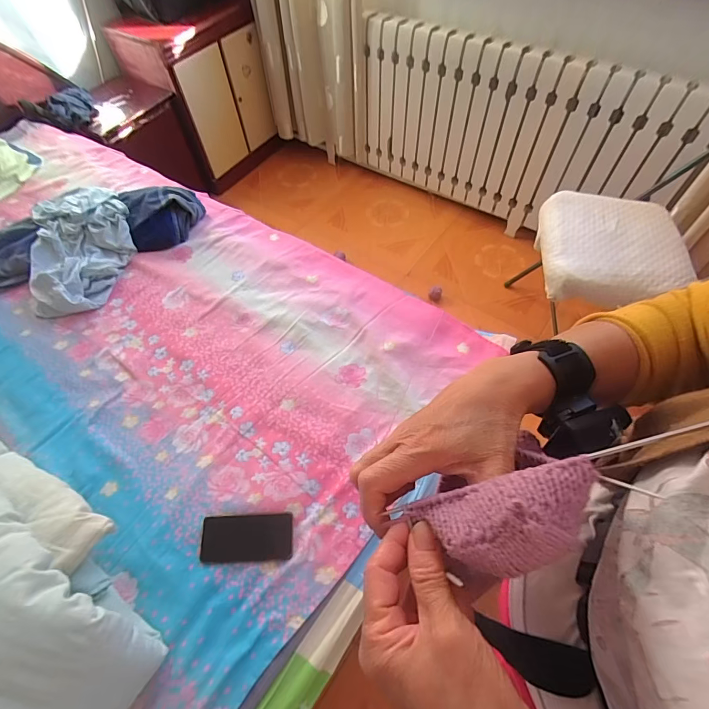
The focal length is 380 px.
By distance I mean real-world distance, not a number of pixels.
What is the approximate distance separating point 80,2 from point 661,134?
233.4cm

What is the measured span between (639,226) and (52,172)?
1976 mm

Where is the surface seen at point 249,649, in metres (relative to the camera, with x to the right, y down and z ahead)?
(-0.170, 0.476, 0.603)

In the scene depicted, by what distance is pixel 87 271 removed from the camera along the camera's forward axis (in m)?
1.025

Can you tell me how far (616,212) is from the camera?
3.681 feet

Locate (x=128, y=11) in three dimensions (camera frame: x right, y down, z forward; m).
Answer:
(-1.079, -1.635, 1.813)

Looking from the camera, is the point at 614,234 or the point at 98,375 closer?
the point at 98,375

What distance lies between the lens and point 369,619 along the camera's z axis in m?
0.208

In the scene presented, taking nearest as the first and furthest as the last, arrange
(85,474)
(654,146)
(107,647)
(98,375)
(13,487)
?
(107,647) < (13,487) < (85,474) < (98,375) < (654,146)

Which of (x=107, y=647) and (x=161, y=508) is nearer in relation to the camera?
(x=107, y=647)

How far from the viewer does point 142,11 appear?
71.07 inches

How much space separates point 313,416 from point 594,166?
50.44 inches

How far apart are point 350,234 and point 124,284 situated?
1068 millimetres

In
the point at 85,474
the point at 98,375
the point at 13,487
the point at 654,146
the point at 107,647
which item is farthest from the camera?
the point at 654,146

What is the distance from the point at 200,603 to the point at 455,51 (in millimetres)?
1803

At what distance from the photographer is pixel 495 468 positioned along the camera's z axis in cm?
23.7

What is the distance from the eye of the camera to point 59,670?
456 millimetres

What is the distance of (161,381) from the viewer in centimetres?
87.1

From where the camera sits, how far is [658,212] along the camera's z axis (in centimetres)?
113.3

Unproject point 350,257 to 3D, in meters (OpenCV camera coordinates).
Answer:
(-0.022, -0.444, 1.757)

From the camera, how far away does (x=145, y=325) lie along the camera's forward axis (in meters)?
0.968

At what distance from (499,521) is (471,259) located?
5.346 ft
